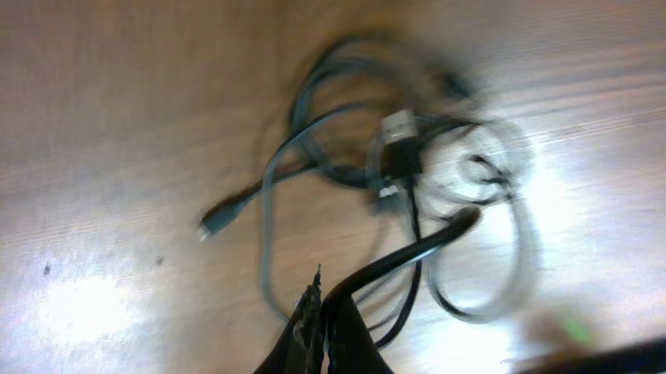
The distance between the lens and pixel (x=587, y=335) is 35.4 centimeters.
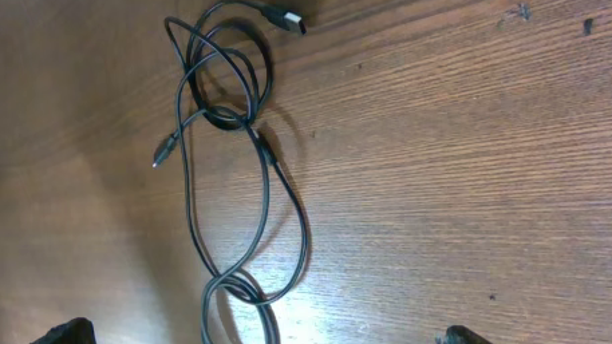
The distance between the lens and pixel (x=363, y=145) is 27.1 centimeters.
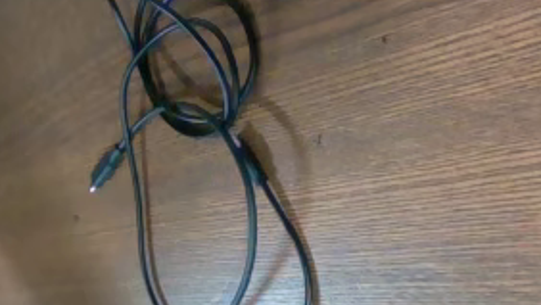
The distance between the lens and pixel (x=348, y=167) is 28.1 centimeters.
